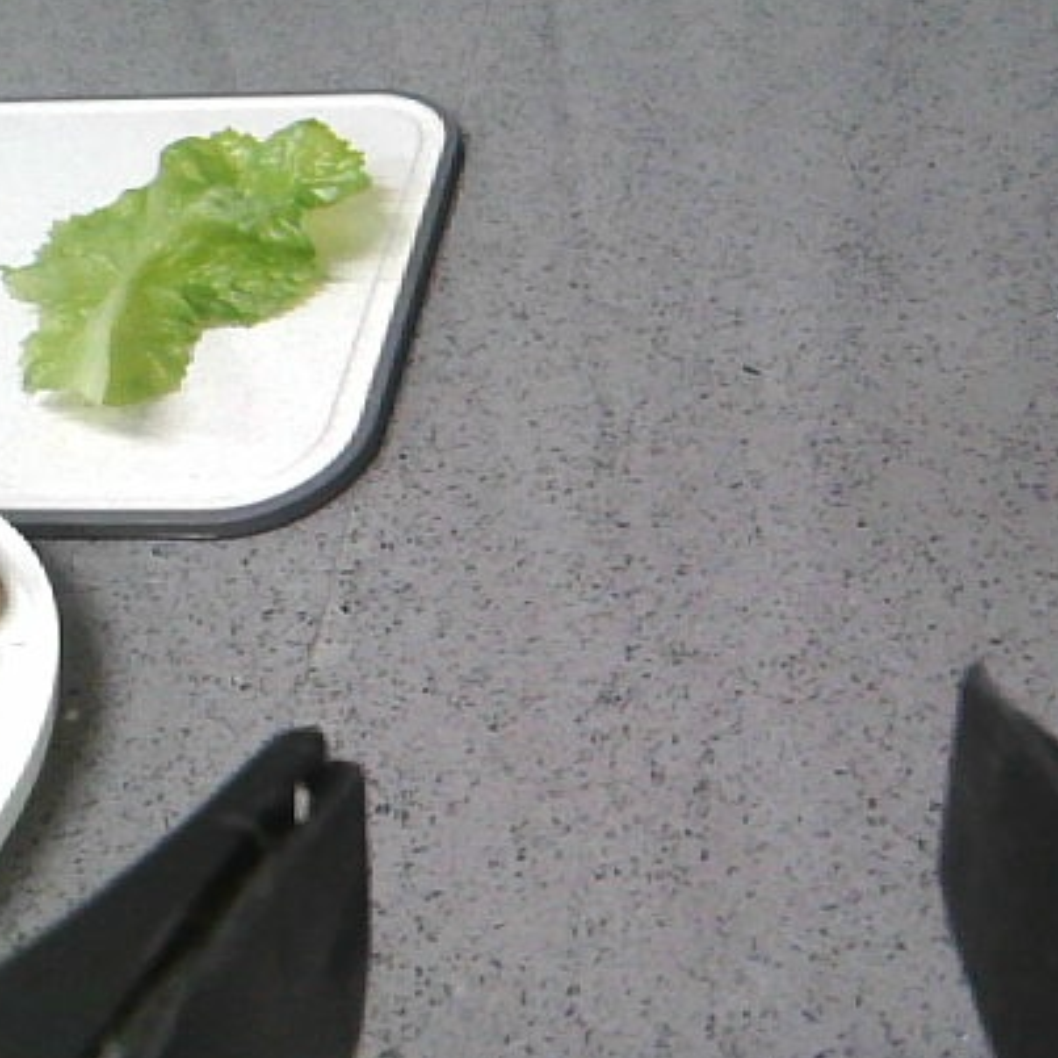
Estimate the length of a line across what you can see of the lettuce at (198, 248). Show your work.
True size ≈ 13.9 cm
Edge pixels: (24, 370), (347, 145)
Size in the image = sqrt((347 - 24)^2 + (370 - 145)^2) = 394 px
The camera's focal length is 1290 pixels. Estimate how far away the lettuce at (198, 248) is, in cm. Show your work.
Depth = focal length * true size / size in the image = 1290 * 13.9 / 394 = 45.5 cm
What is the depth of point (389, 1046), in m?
0.28
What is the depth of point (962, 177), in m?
0.49
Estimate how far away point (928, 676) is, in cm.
33.8
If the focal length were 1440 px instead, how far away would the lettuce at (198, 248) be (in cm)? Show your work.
Depth = focal length * true size / size in the image = 1440 * 13.9 / 394 = 50.8 cm
